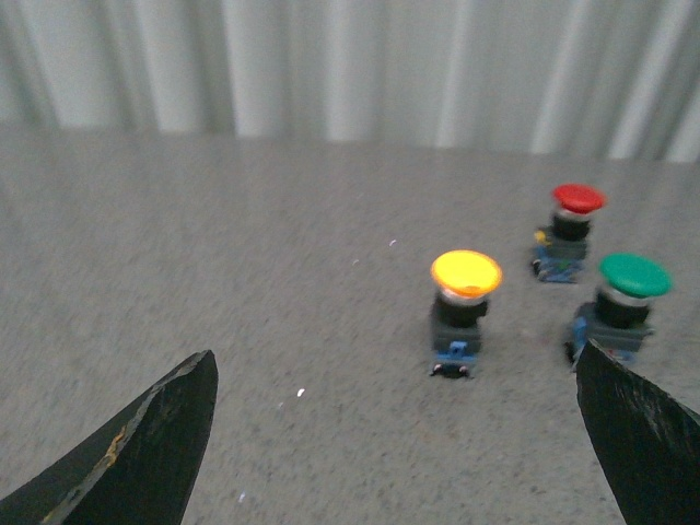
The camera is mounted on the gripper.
1. The surface at (568,46) — depth? (Unit: centimetres) Roughly is fine.
55
2. The surface at (473,217) from the surface at (568,46), distance? (Unit: centimetres) Roughly is fine.
29
3. Depth order question: does the surface at (655,225) come after the surface at (653,163) going away from the camera? True or false?
false
